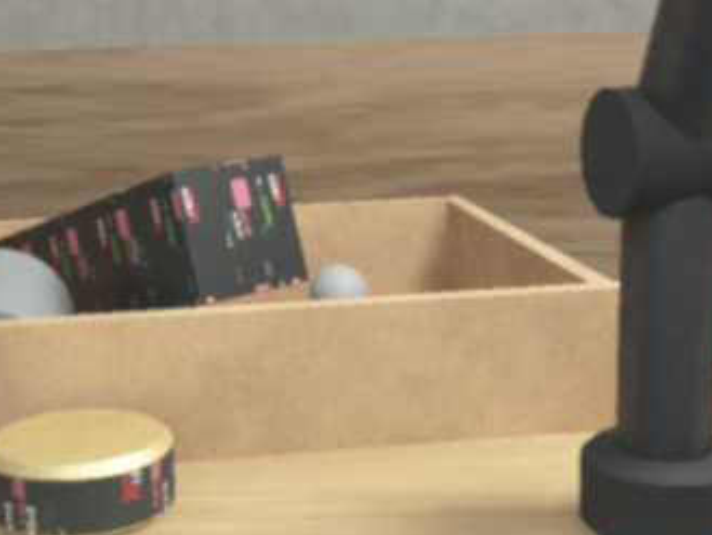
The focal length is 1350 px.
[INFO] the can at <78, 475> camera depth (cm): 56
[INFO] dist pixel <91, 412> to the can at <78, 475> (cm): 7
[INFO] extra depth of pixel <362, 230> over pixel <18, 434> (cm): 36
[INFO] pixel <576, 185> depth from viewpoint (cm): 126
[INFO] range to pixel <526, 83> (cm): 124
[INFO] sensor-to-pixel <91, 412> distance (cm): 63
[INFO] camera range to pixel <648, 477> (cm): 55
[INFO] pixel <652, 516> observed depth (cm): 55
